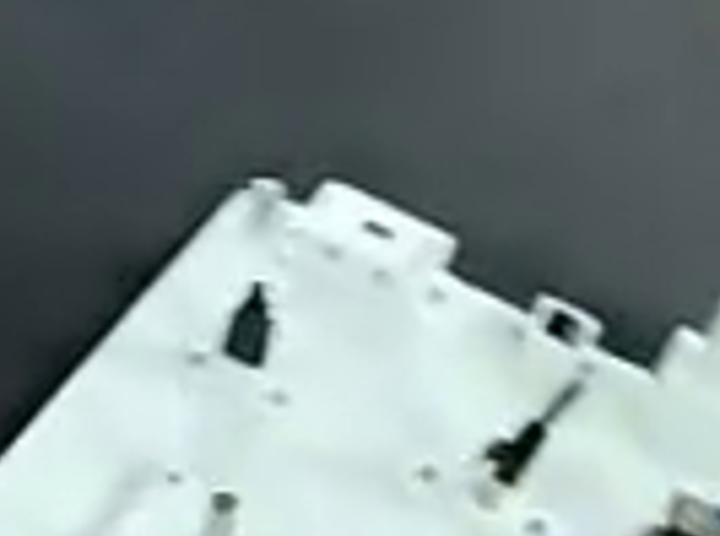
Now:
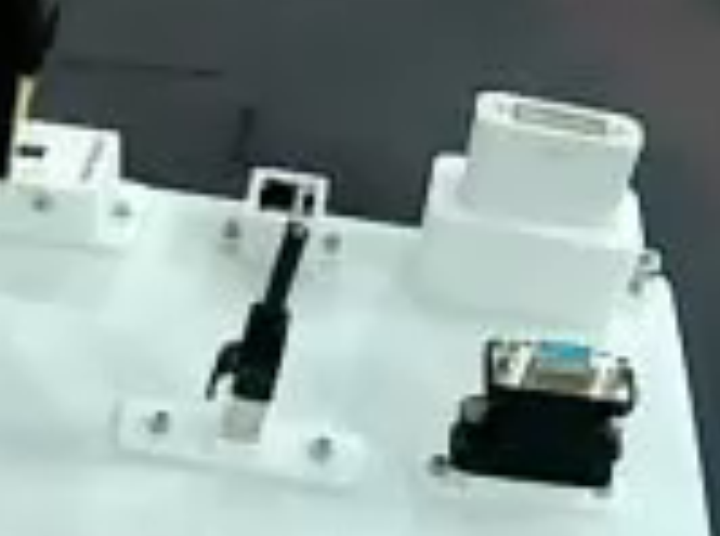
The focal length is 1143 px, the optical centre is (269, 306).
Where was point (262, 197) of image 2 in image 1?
[548, 322]
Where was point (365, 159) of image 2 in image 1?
[631, 311]
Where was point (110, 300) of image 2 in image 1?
[415, 367]
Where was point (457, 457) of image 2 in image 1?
out of view
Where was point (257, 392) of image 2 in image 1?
[507, 478]
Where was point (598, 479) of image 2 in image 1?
out of view
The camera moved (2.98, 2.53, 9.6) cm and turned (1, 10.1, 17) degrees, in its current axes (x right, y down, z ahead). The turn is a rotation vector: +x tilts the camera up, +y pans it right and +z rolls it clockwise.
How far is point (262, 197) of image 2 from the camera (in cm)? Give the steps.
In image 1: (548, 322)
Lens distortion: small
Corrected for the turn = (548, 322) rotated by (-1, -10.1, -17) degrees = (340, 290)
Parallax in y = 290 − 197 = 93 px
Pixels from centre = 290 − 306 = -16 px
Depth = (focal length × move down − pixels from centre × move ahead) / parallax = (1143 × 2.53 − (-16) × 9.6) / 93 = (2891.79 − (-153.6)) / 93 = 3045.39 / 93 = 32.7 cm
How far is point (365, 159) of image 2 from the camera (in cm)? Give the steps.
In image 1: (631, 311)
Lens distortion: too large to triangulate
Depth ≈ 38.5 cm
